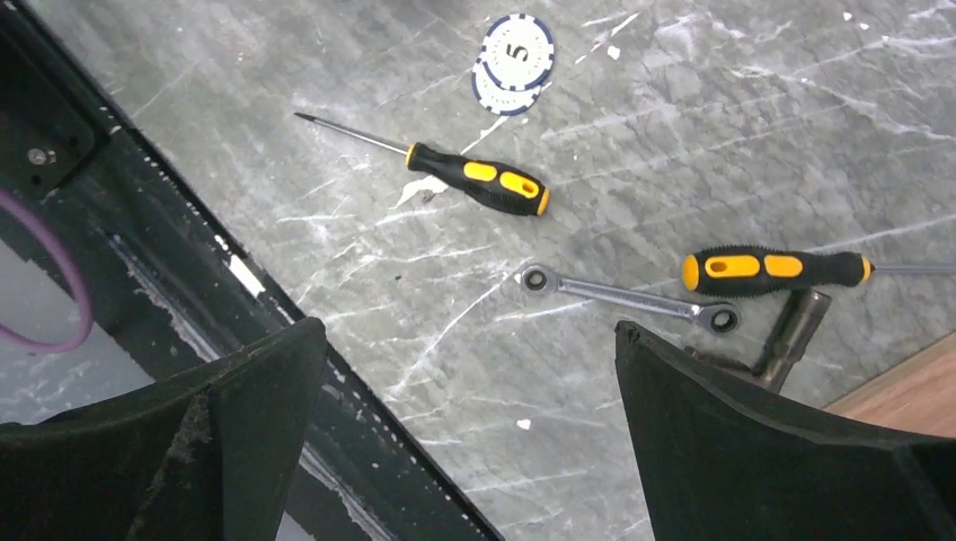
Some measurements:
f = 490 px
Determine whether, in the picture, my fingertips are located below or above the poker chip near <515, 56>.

The fingertips appear below the poker chip near <515, 56> in the picture.

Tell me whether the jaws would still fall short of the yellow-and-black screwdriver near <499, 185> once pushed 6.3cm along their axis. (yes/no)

Yes

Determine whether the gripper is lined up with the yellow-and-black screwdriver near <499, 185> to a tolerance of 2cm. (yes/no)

No

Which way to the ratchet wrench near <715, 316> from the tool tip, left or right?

Right, judging by the image.

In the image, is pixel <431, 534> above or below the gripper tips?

Pixel <431, 534> appears below the gripper tips in the image.

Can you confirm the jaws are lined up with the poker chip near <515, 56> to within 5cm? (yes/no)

Yes

